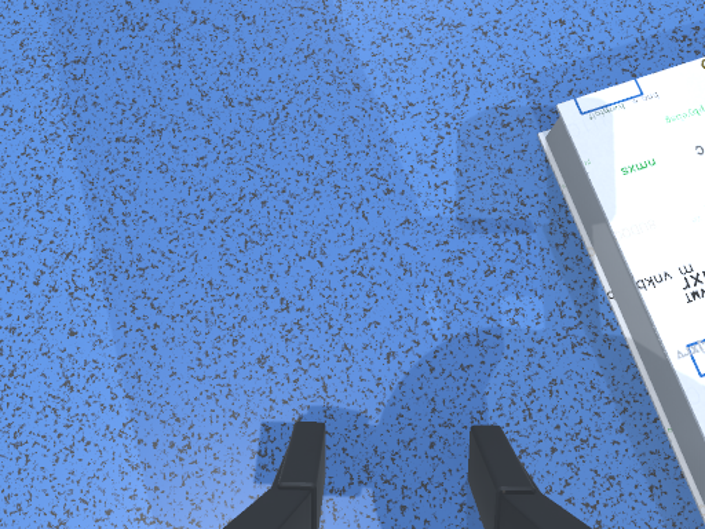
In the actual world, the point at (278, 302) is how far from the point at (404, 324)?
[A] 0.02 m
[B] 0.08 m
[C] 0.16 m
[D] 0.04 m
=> [D]
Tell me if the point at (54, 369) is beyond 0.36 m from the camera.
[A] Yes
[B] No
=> [B]
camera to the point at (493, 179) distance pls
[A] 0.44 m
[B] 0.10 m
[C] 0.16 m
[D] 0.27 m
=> [C]
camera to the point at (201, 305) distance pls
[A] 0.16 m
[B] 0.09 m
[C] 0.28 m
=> [A]
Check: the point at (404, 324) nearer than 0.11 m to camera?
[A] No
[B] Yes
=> [A]
